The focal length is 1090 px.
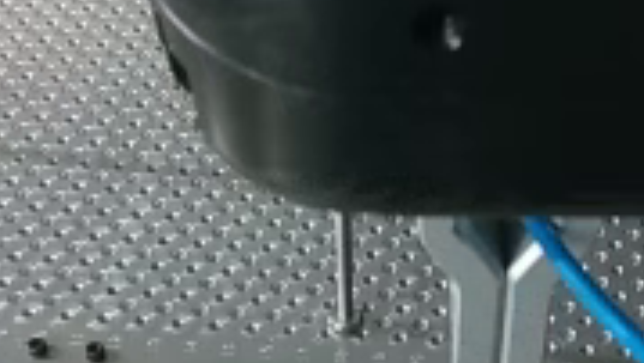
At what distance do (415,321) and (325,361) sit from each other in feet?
0.182

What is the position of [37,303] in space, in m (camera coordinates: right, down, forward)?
(-0.154, 0.067, 0.607)

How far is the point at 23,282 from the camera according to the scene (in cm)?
61.9

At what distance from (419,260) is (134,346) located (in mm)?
165

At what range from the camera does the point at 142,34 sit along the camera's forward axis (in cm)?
78.7

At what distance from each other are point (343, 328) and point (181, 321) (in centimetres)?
8.8

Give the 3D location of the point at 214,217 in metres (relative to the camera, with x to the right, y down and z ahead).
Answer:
(-0.063, 0.022, 0.653)

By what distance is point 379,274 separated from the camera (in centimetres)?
61.5

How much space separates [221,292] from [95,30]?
26.8cm

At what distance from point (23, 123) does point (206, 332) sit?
0.217 m

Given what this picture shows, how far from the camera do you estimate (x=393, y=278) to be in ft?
2.006

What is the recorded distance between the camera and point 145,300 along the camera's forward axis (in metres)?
0.606

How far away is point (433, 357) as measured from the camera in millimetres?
568

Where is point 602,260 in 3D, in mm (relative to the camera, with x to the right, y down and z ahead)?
(161, 45, 617)

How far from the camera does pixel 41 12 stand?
80.9 centimetres

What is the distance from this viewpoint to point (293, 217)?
25.68 inches

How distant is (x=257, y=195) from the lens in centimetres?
66.5
